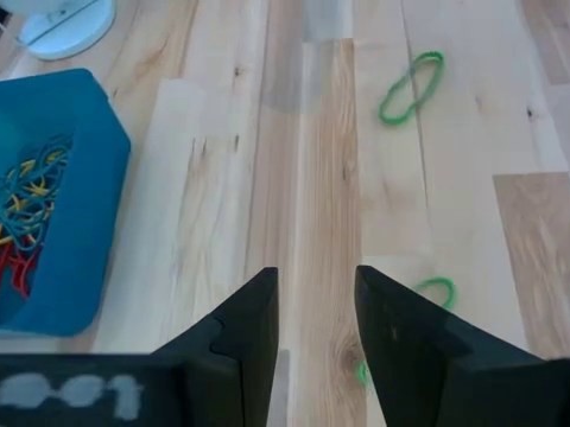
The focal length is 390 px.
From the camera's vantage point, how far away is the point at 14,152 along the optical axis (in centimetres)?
33.1

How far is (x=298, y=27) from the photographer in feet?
1.164

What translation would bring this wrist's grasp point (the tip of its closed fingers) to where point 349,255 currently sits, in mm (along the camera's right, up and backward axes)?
(32, -7, -139)

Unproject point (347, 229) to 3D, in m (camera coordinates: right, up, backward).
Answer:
(0.042, -0.011, -0.257)

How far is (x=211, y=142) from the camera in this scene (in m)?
0.311

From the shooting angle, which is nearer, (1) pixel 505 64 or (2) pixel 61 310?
(2) pixel 61 310

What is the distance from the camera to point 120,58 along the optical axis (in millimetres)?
380

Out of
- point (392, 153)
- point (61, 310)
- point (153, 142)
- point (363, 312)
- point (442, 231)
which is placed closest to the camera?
point (363, 312)

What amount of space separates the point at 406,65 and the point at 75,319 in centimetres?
30.3

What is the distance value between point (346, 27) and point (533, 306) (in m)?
0.268

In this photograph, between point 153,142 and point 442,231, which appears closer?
point 442,231

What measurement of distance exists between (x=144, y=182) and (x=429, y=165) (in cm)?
21.6

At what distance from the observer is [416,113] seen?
0.947 ft

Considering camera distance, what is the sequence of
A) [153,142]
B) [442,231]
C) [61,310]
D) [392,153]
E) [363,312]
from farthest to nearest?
[153,142] > [392,153] > [442,231] > [61,310] > [363,312]

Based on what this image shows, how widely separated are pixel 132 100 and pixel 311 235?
217mm

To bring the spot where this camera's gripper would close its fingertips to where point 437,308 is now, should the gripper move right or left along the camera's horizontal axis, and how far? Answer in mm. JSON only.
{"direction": "right", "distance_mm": 21}

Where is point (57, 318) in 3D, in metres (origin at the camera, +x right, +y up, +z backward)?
(-0.130, -0.060, -0.217)

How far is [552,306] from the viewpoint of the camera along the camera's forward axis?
0.701 feet

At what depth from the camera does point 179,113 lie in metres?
0.332

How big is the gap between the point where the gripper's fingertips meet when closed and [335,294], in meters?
0.135

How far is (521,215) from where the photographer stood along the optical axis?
0.240 metres

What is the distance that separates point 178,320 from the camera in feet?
0.817

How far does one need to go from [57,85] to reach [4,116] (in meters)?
0.065

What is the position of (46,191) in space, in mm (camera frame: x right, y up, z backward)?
(-189, 17, -304)

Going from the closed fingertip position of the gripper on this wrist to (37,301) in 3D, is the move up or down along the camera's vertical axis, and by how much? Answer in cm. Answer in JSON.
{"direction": "down", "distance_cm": 2.6}
